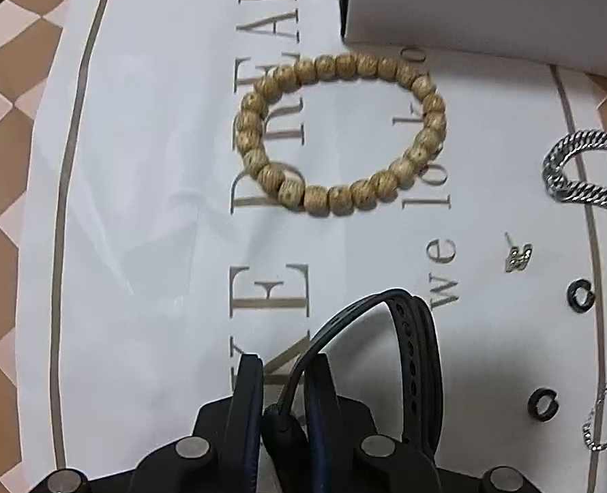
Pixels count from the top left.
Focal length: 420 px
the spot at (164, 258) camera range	5.8 inches
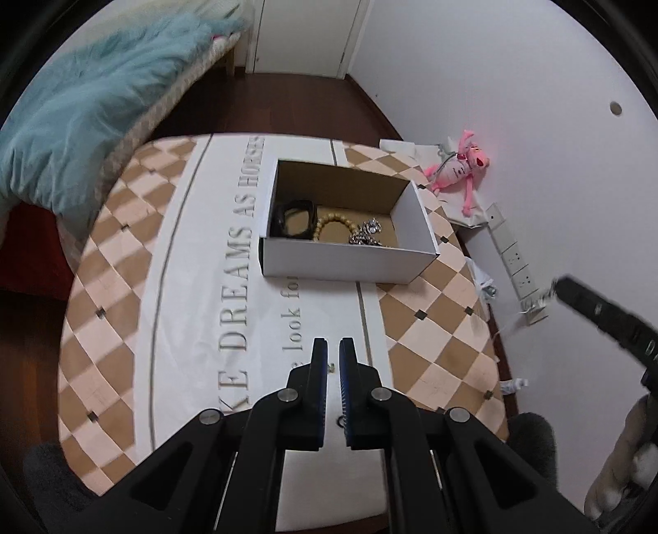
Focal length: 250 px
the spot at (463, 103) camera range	29.3 inches
